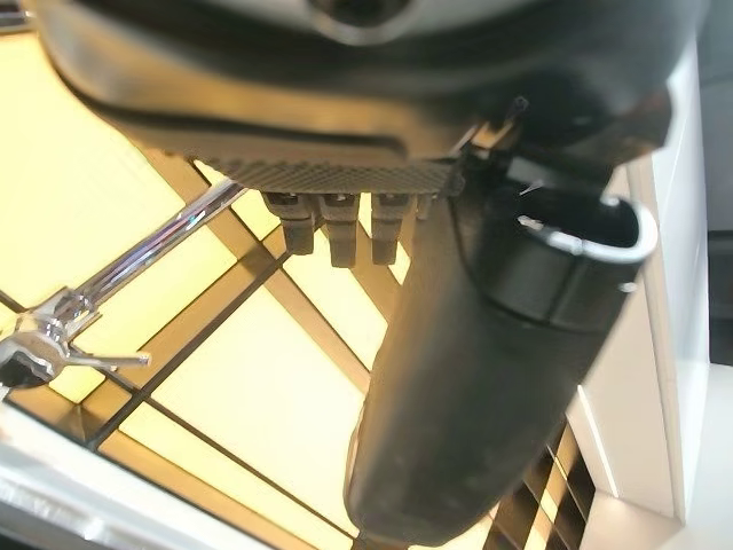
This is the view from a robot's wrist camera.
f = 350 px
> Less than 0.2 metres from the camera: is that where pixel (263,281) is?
Nope.
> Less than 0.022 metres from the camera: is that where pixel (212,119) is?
Nope.
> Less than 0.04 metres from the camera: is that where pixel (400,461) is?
Nope.
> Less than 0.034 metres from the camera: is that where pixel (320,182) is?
Nope.
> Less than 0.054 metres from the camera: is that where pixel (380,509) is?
Nope.
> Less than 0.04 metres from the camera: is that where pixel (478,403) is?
Nope.
